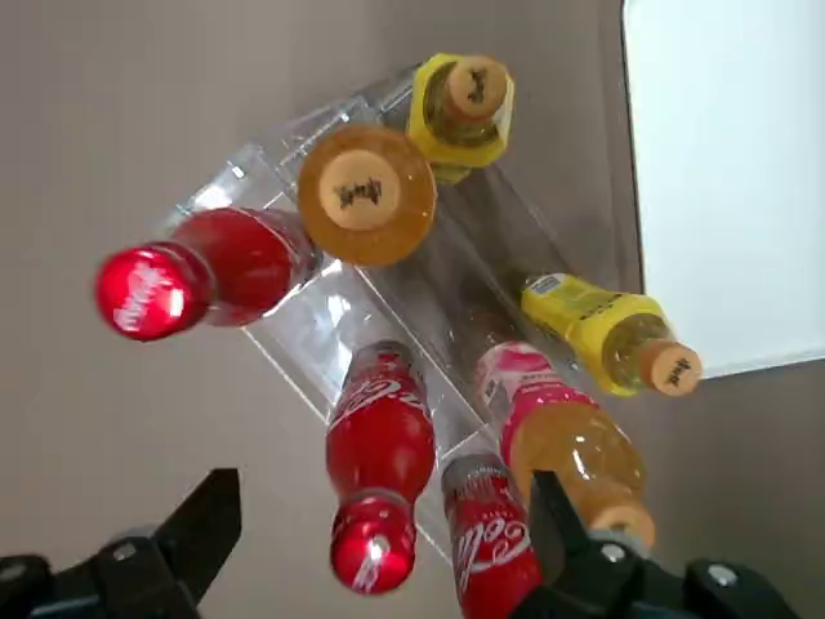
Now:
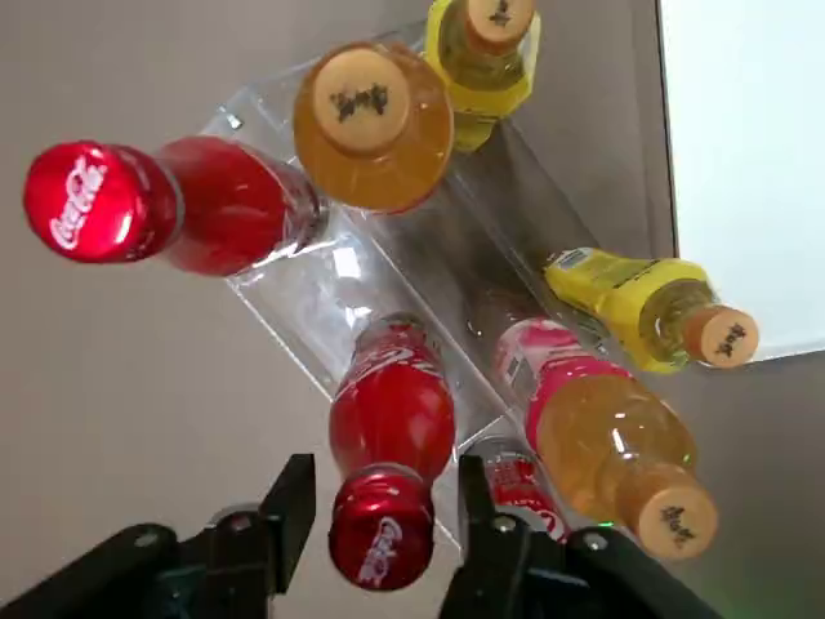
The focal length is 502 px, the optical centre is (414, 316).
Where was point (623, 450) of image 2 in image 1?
[582, 471]
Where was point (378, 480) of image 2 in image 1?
[370, 504]
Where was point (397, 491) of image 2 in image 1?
[386, 514]
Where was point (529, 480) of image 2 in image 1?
[503, 494]
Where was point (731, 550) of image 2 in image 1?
[693, 549]
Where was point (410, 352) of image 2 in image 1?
[397, 385]
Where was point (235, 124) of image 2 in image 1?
[239, 174]
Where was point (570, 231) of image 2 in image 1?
[545, 255]
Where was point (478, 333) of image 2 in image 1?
[460, 351]
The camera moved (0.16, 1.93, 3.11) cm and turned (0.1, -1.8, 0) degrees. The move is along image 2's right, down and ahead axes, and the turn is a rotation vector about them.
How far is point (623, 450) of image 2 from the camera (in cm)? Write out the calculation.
In image 1: (582, 471)
Lens distortion: small
Without the rotation = (582, 471) rotated by (-0.1, 1.8, 0) degrees = (600, 474)
Parallax in y = 474 − 450 = 24 px
Pixels from centre = 474 − 316 = 158 px
Depth = (focal length × move down − pixels from centre × move ahead) ÷ parallax = (502 × 1.93 − 158 × 3.11) ÷ 24 = (968.86 − 491.38) ÷ 24 = 477.48 ÷ 24 = 19.9 cm
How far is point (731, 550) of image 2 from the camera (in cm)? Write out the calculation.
In image 1: (693, 549)
Lens distortion: small
Without the rotation = (693, 549) rotated by (-0.1, 1.8, 0) degrees = (714, 554)
Parallax in x = 714 − 731 = -17 px
Pixels from centre = 714 − 414 = 300 px
Depth = (focal length × move right − pixels from centre × move ahead) ÷ parallax = (502 × 0.16 − 300 × 3.11) ÷ (-17) = (80.32 − 933) ÷ (-17) = -852.68 ÷ (-17) = 50.2 cm
